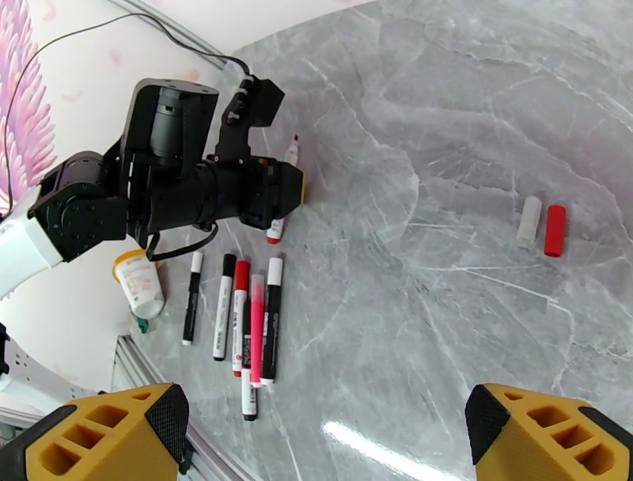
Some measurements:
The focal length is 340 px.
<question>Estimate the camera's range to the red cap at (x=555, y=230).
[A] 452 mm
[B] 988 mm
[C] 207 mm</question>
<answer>[C] 207 mm</answer>
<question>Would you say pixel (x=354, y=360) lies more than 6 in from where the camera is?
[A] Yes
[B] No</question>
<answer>[A] Yes</answer>
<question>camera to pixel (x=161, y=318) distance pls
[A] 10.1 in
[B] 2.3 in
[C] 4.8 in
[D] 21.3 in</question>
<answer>[D] 21.3 in</answer>
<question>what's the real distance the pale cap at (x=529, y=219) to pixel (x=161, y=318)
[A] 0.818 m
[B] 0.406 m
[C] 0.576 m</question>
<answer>[C] 0.576 m</answer>
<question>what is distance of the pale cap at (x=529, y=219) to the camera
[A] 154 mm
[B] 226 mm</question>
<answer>[B] 226 mm</answer>
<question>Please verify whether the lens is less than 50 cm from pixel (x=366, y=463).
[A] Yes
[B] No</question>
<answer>[A] Yes</answer>
